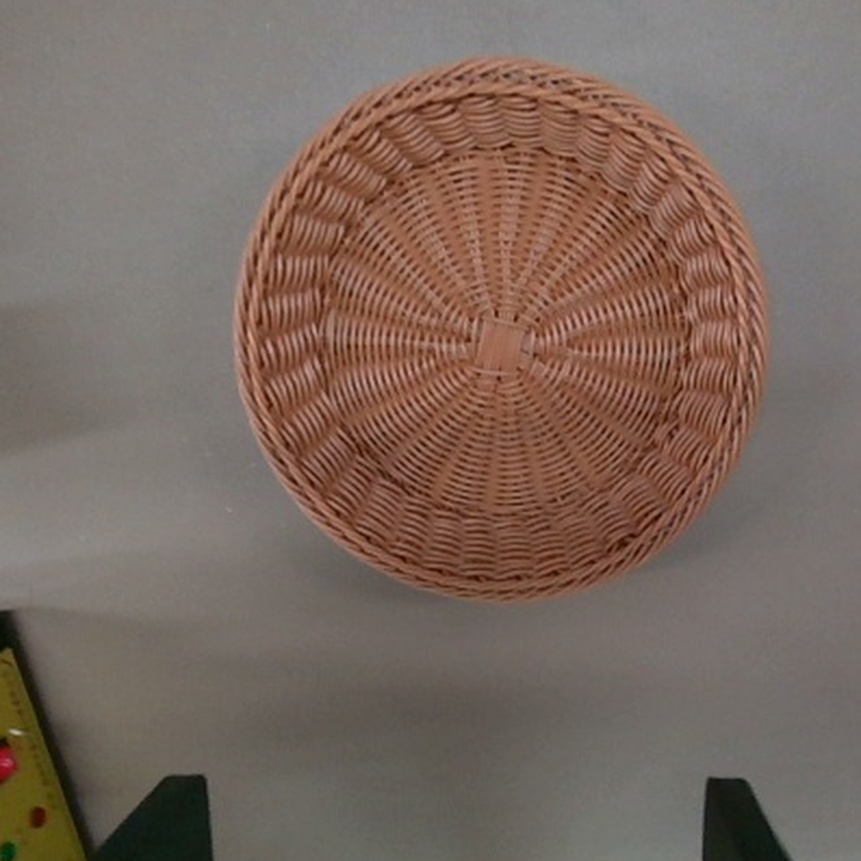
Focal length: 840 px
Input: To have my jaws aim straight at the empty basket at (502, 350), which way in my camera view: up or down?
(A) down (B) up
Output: (B) up
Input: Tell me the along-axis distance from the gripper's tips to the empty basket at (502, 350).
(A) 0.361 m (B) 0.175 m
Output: (A) 0.361 m
